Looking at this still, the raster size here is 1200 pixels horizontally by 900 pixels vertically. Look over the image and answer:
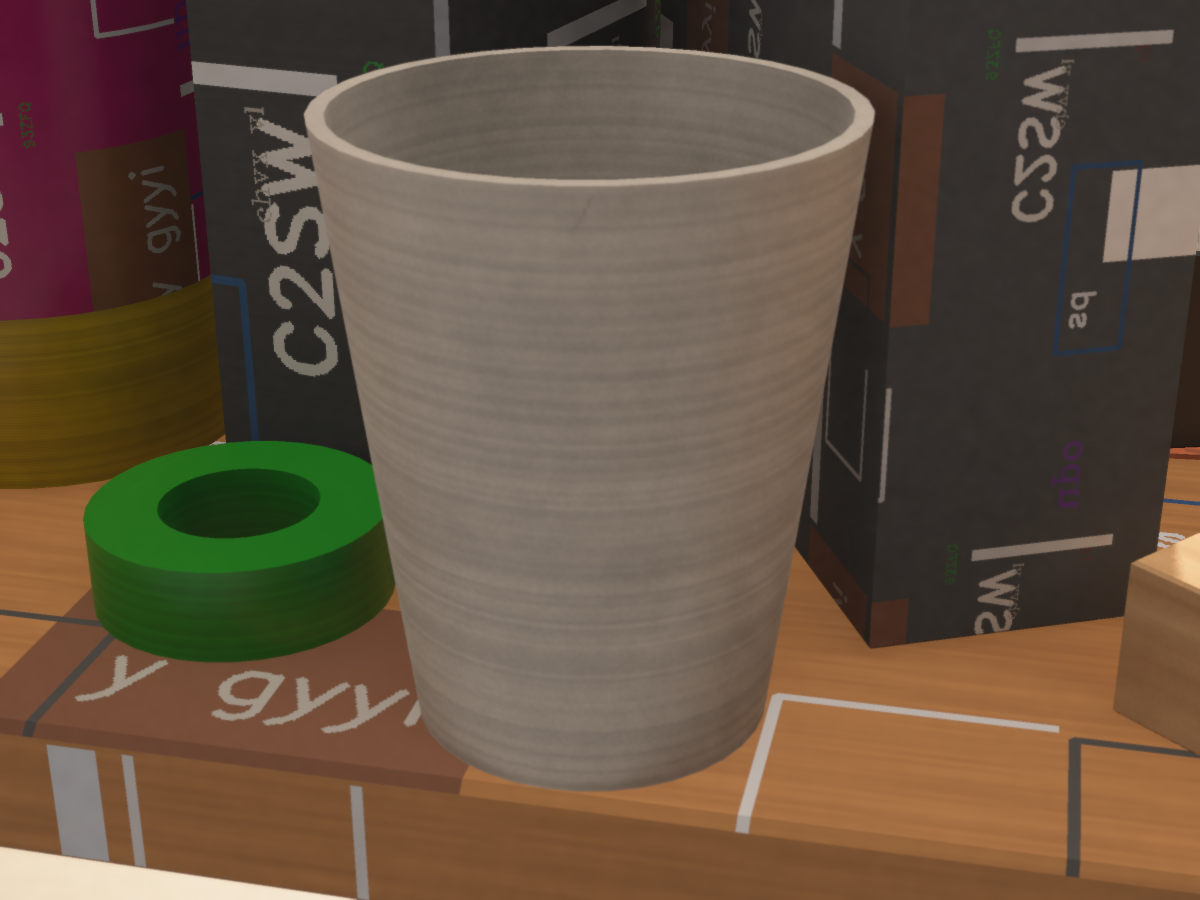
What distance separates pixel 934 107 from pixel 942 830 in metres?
0.12

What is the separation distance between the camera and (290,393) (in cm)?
40.1

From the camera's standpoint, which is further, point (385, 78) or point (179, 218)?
point (179, 218)

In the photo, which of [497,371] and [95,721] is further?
[95,721]

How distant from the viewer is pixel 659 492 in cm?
28.9

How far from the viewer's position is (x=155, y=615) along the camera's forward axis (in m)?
0.36

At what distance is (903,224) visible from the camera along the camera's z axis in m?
0.32

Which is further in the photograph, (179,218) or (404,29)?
(179,218)

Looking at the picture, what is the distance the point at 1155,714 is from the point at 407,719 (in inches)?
5.18

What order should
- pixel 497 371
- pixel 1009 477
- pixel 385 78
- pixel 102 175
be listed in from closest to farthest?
1. pixel 497 371
2. pixel 385 78
3. pixel 1009 477
4. pixel 102 175

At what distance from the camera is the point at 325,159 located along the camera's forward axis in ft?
0.94

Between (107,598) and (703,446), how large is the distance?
136mm

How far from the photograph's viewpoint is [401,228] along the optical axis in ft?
0.90

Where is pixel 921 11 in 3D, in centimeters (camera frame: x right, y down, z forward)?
(5.2, -7.1, 30.9)

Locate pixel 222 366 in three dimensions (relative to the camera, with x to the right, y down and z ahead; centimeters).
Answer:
(-8.1, -1.8, 40.5)

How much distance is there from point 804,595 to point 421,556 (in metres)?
0.10

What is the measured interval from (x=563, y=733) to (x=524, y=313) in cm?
7.7

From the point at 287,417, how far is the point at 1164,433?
179mm

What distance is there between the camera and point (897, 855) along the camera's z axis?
1.003 feet

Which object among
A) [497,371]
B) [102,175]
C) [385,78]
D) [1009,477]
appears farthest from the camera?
[102,175]

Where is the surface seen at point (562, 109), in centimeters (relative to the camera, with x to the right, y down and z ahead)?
(-0.7, -6.2, 34.4)

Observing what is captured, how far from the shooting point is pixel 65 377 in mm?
416

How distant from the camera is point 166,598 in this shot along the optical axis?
35.3cm
